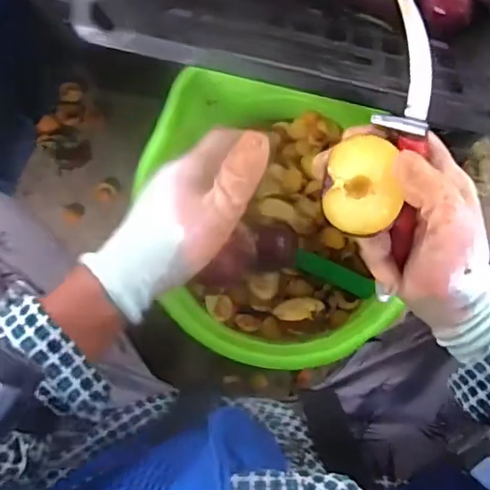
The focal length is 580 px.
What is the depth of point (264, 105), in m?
0.53
